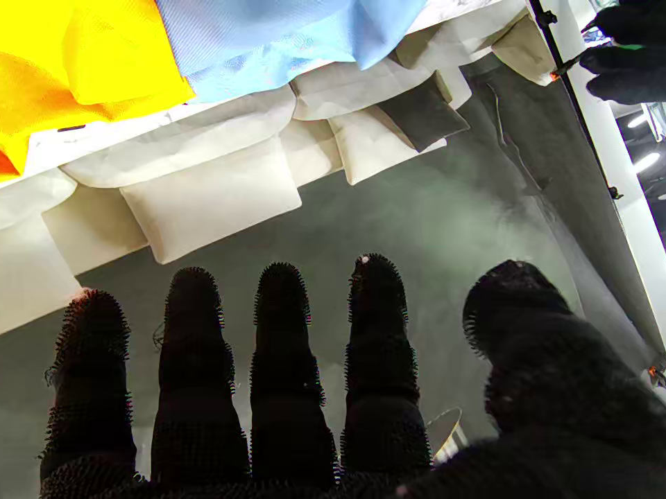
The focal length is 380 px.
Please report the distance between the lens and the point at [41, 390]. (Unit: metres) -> about 0.463 m
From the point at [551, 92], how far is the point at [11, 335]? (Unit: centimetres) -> about 134.0 cm
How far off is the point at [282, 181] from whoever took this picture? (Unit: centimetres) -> about 73.2 cm
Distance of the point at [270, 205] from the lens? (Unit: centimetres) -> about 71.2 cm
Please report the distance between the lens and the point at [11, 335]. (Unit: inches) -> about 18.3 in
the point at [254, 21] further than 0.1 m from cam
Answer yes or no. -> yes
